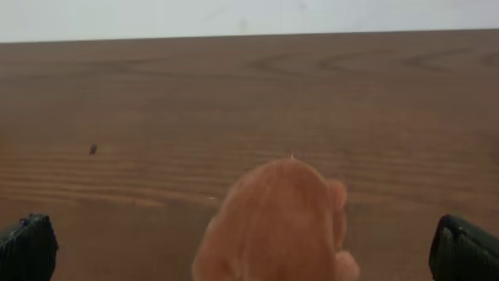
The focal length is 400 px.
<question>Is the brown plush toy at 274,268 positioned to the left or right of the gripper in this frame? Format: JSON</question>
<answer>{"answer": "right"}</answer>
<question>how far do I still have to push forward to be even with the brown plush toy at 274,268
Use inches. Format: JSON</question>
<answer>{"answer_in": 2.8}</answer>
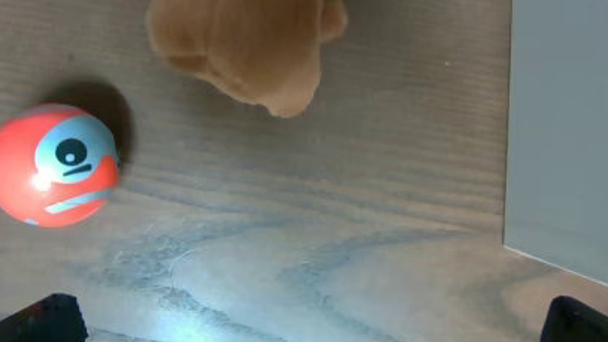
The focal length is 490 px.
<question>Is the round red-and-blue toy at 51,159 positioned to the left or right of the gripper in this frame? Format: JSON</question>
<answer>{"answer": "left"}</answer>
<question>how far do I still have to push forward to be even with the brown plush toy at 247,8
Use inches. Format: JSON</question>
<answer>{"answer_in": 5.4}</answer>
